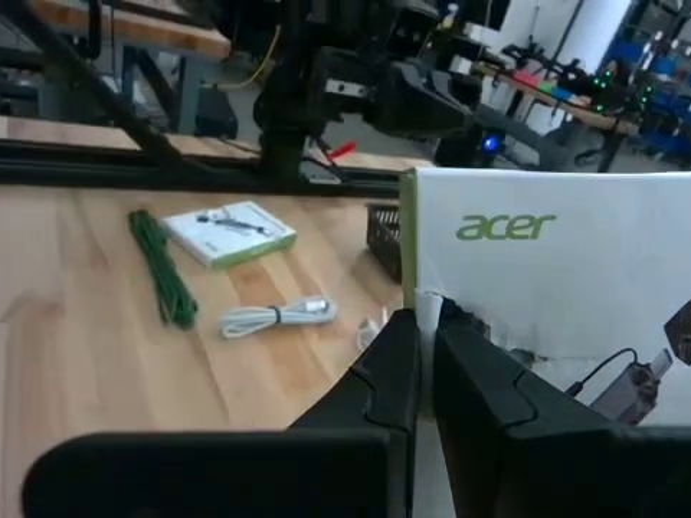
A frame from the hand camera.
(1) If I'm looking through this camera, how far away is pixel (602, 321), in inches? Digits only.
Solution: 4.1
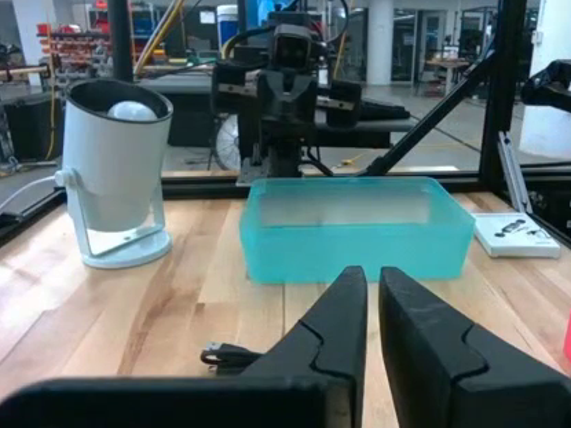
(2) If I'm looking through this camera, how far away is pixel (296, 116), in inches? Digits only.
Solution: 23.0
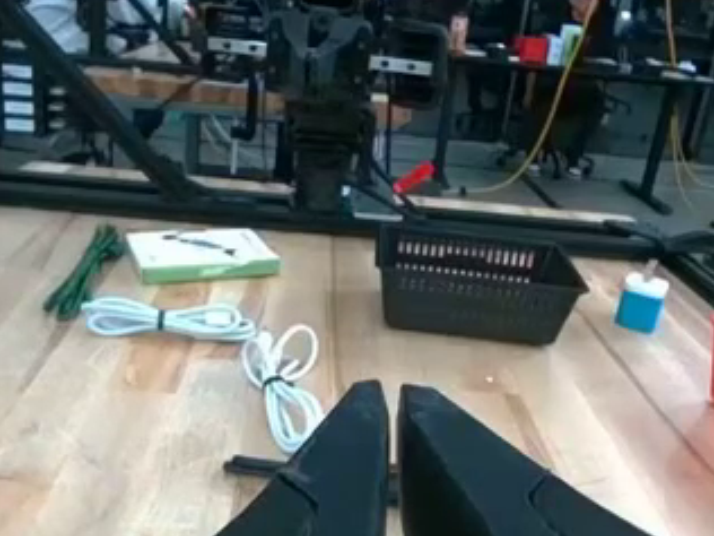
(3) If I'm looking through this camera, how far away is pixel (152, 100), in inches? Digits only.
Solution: 66.9
